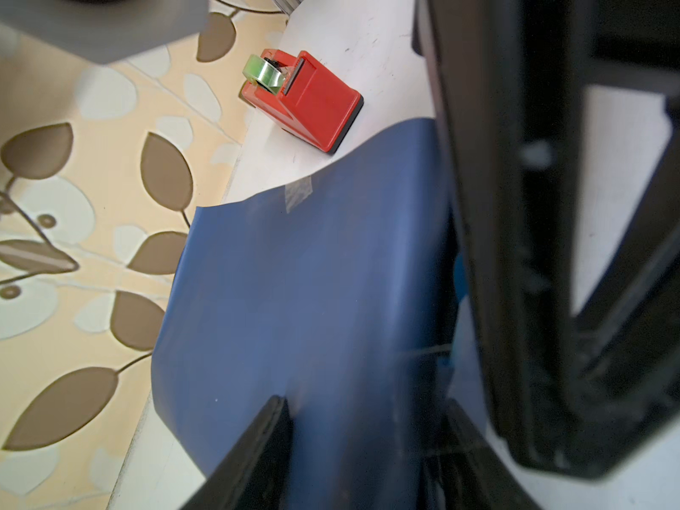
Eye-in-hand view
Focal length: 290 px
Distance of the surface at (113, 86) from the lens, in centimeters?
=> 45.0
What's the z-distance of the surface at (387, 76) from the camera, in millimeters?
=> 264
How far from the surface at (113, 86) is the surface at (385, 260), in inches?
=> 21.7
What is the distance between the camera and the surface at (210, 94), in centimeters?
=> 53.4
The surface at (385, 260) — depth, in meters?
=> 0.086
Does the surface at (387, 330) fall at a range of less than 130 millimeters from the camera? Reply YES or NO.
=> YES
